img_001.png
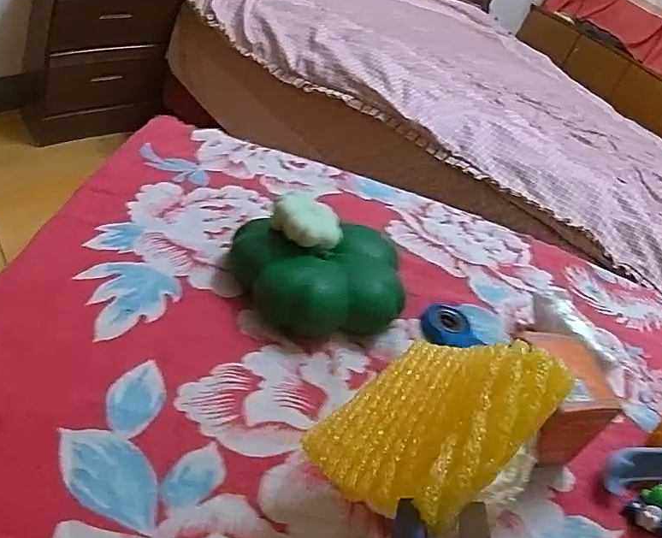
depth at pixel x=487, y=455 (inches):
4.4
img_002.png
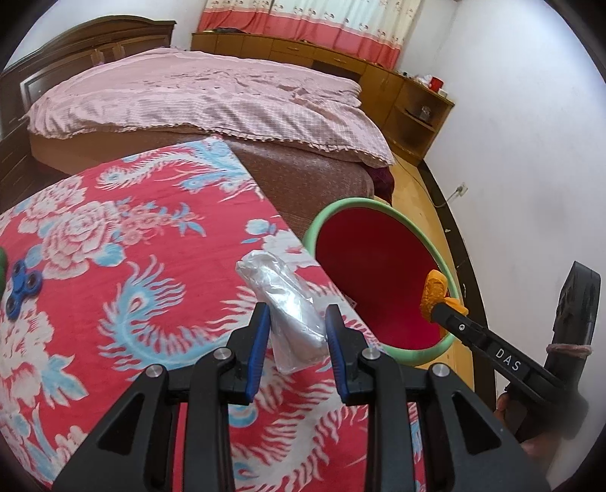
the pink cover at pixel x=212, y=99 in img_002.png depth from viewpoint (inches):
22.2
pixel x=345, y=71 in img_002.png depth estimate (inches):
81.3
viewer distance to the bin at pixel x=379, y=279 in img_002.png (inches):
17.0
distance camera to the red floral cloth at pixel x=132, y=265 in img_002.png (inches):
6.7
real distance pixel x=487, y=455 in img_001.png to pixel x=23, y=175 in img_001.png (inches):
58.3
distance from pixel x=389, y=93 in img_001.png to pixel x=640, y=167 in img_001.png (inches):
29.1
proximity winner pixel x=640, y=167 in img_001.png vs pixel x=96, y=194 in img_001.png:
pixel x=96, y=194 in img_001.png
